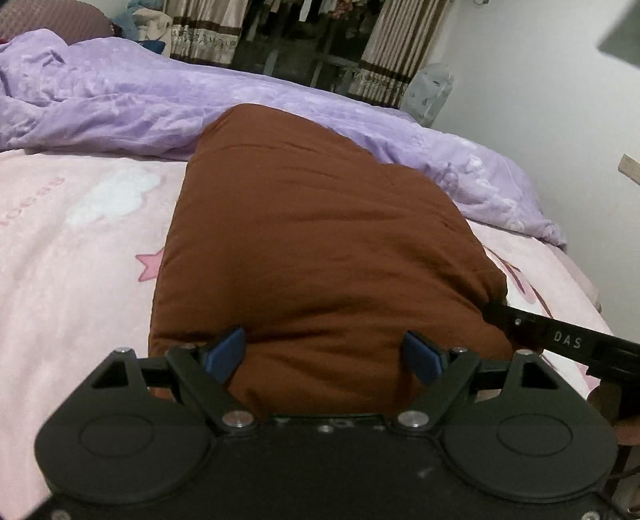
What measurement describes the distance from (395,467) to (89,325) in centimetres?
20.7

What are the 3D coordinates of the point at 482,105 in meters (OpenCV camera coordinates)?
(0.984, -0.978, 1.557)

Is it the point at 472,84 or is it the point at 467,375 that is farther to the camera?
the point at 472,84

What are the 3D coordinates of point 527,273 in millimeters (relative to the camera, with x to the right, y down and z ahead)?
(310, 24, 392)

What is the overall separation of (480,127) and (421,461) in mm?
1999

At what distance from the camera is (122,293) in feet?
0.612

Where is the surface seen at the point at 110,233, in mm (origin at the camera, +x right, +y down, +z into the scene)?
(-204, -23, 222)

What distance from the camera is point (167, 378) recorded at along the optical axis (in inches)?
3.25

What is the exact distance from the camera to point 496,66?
139.7cm

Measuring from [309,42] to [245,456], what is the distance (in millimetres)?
2766

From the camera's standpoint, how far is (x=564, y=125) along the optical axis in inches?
39.73

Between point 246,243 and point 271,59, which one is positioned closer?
point 246,243

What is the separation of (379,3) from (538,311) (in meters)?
2.600

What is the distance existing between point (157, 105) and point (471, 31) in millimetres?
2311

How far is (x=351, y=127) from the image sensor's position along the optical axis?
43.8cm

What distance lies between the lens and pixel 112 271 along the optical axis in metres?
0.196

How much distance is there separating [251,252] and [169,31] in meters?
2.321

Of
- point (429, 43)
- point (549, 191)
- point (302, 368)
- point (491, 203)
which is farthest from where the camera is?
point (429, 43)

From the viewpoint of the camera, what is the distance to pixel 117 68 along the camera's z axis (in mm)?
447

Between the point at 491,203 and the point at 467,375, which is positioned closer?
the point at 467,375

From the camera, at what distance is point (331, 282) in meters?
0.133

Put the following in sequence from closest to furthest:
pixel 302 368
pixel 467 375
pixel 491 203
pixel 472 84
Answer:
pixel 467 375 → pixel 302 368 → pixel 491 203 → pixel 472 84

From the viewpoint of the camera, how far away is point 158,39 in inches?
55.68
